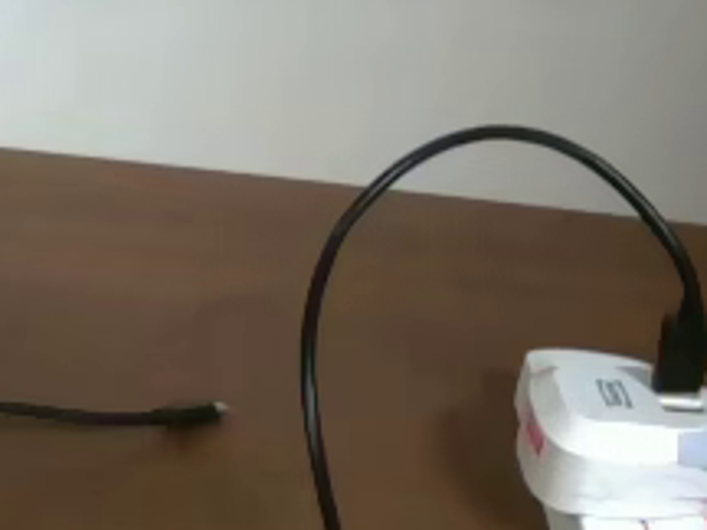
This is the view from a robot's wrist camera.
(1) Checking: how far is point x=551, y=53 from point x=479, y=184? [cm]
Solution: 8
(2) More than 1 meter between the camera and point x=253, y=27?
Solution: no
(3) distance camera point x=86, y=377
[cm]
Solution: 42
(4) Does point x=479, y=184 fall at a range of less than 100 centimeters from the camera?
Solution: yes
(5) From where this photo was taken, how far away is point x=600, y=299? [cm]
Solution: 55
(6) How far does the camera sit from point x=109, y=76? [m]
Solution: 0.59
